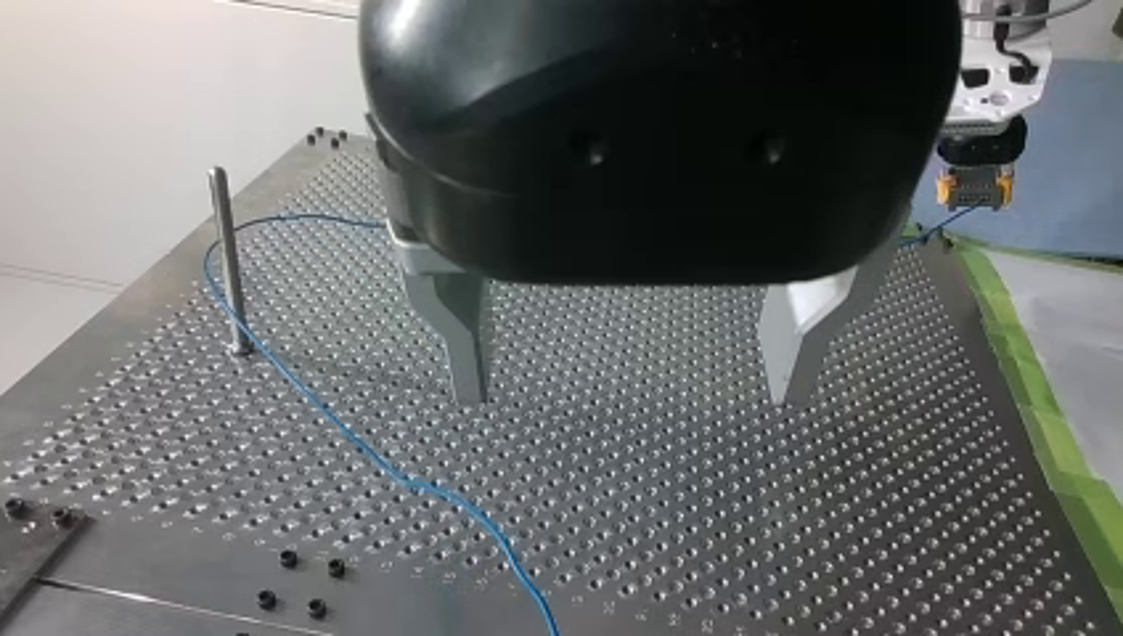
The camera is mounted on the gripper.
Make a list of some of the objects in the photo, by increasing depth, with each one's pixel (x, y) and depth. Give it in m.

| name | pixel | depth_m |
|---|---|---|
| metal post | [218, 181] | 0.570 |
| green tape | [1089, 504] | 0.621 |

